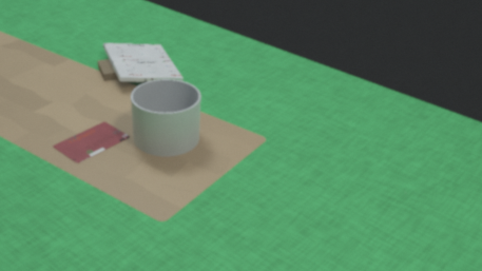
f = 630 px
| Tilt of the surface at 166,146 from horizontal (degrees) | 89° |
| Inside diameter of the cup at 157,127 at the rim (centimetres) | 8 centimeters |
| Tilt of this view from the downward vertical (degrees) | 57° |
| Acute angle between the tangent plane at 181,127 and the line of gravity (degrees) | 1° |
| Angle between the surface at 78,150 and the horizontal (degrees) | 0° |
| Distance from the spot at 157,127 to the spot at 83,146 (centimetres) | 11 centimeters |
